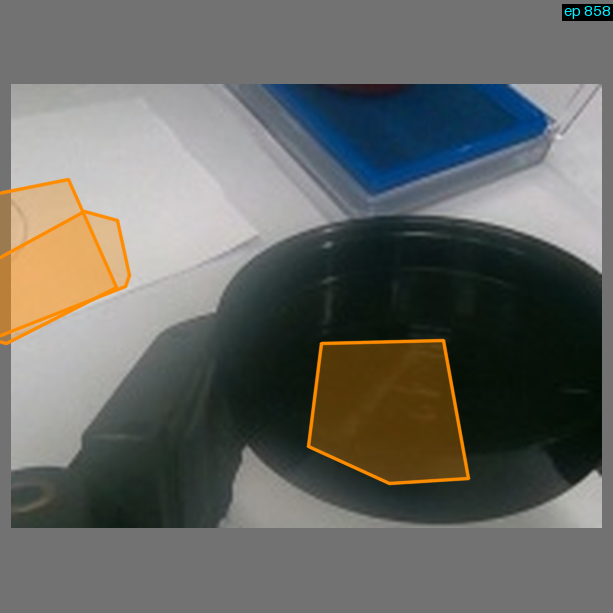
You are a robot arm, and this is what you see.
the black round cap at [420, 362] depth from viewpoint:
0.090m.
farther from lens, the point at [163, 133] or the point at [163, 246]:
The point at [163, 133].
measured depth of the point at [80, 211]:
0.213m.
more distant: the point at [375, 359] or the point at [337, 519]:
The point at [337, 519].
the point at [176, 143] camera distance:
0.239m.
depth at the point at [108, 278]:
0.198m.
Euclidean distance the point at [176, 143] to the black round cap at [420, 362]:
0.171m.
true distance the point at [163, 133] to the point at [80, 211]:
0.045m.
